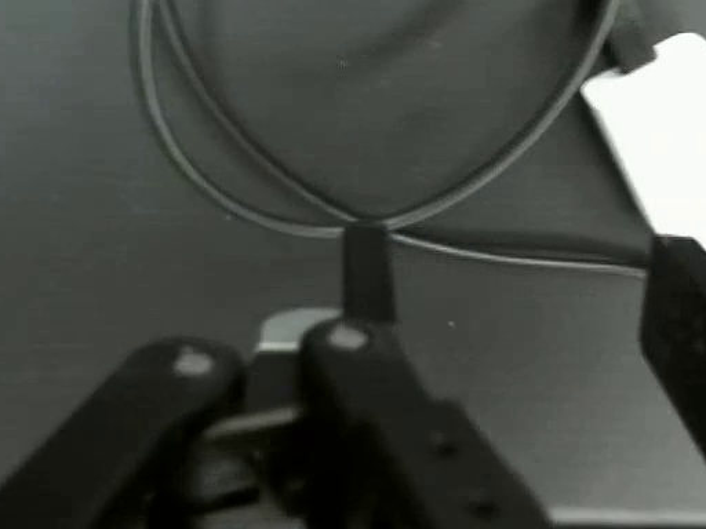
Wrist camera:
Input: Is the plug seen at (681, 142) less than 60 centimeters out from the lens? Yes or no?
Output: yes
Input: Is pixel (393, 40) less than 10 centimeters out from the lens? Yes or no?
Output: no
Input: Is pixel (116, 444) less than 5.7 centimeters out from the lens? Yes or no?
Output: no
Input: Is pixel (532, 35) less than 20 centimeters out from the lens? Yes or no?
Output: no
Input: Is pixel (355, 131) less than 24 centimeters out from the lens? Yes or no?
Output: no
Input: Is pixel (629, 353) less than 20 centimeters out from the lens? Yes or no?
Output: no
